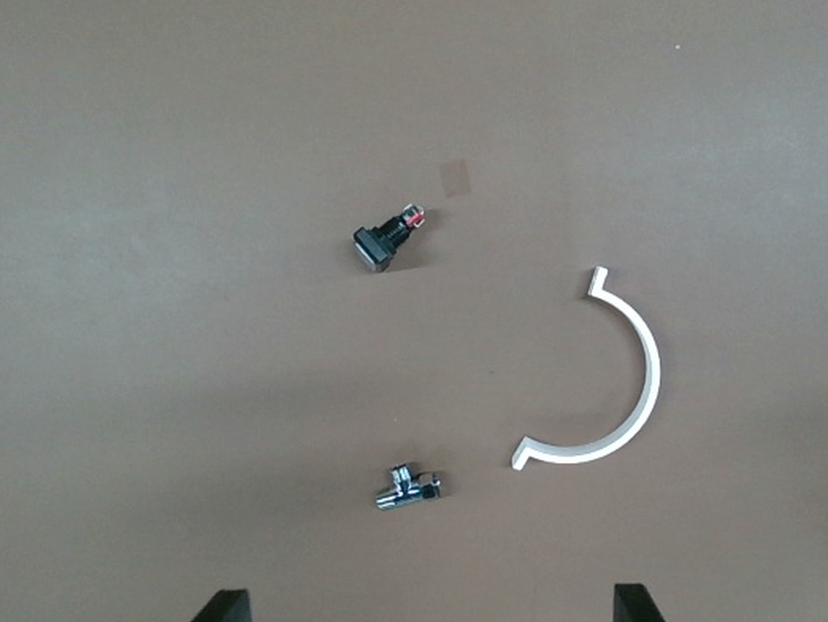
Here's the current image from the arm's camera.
Is 7.9 inches forward too far, in the sense that the gripper's fingertips would go past the curved white plastic strip at pixel (x=567, y=456)? Answer yes or no.

No.

To close up the space between the gripper and the curved white plastic strip at pixel (x=567, y=456), which way should the gripper move sideways?

right

